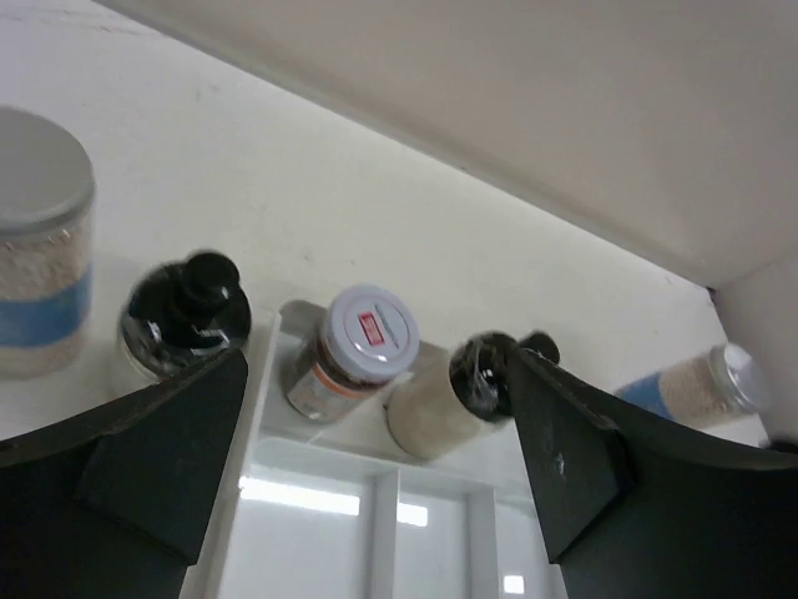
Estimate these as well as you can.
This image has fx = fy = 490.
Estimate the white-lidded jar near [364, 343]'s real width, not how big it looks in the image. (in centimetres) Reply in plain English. Probably around 5.3cm.
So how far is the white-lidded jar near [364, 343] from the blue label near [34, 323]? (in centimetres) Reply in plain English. Roughly 16.7cm.
